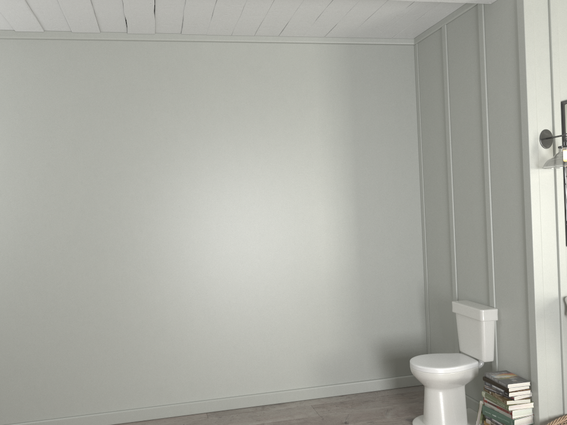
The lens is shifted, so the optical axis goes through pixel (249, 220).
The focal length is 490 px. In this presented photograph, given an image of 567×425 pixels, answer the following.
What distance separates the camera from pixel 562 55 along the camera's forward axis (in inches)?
111

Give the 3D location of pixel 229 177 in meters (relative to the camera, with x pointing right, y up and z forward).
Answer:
(-0.15, 0.31, 3.64)

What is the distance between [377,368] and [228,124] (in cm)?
224

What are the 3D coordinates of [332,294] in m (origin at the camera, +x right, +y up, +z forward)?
(0.65, -0.58, 3.80)

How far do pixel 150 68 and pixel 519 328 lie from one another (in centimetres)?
297

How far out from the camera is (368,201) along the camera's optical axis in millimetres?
3854

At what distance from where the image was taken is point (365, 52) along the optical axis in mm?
3832

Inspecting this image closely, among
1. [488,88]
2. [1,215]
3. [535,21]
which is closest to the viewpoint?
[535,21]

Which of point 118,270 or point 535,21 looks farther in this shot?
point 118,270

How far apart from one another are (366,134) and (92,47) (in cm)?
214

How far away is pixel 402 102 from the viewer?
3.90m

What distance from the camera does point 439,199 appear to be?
369 cm

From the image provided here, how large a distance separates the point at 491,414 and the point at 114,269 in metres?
2.61

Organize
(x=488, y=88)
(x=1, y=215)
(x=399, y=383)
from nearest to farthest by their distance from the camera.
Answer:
(x=488, y=88), (x=1, y=215), (x=399, y=383)

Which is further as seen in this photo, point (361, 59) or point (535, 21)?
point (361, 59)

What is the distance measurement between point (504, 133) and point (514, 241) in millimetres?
656

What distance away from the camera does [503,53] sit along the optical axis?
2.94 metres

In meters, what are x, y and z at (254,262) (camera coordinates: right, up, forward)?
(0.04, -0.32, 3.68)

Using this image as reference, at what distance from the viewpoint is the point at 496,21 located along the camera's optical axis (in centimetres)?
299

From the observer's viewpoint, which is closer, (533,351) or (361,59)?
(533,351)

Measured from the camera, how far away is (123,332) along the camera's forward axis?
138 inches

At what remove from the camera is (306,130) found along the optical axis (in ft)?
12.3

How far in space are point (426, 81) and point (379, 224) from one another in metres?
1.16
